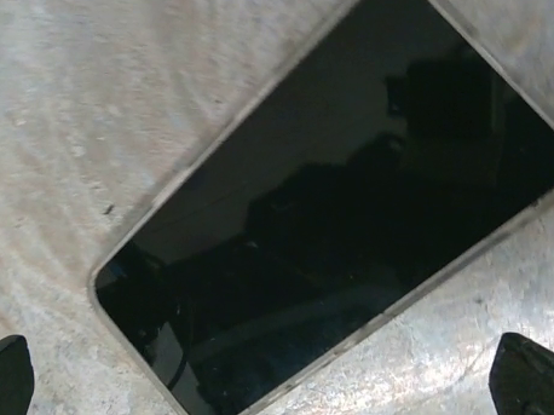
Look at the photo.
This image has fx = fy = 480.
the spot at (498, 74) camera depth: 118 millimeters
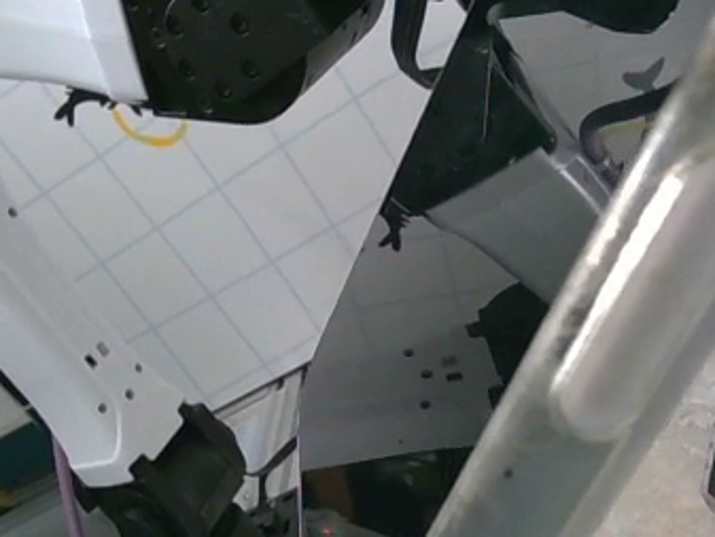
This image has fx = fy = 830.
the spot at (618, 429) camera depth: 51 millimeters
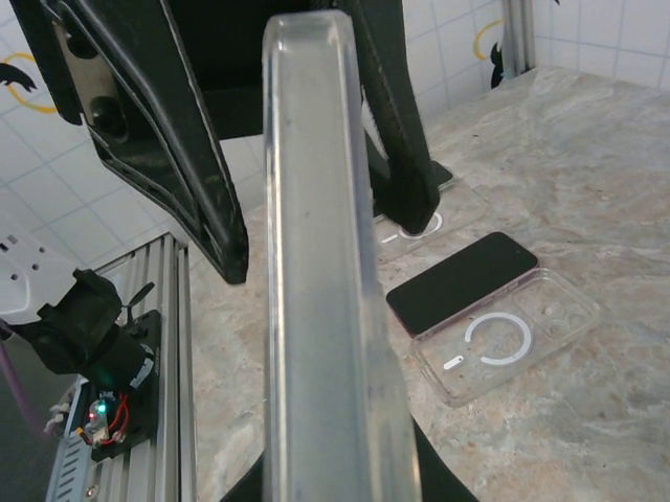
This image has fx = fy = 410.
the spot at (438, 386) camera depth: 347 millimeters
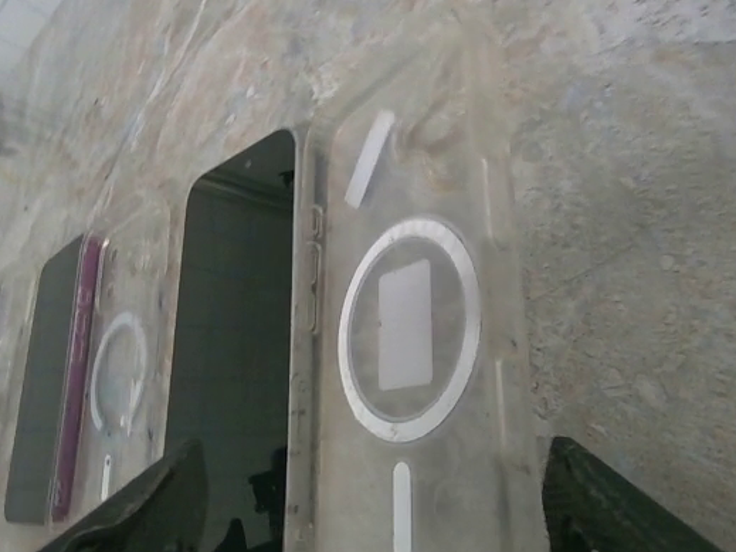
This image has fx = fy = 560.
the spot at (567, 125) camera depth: 129 millimeters
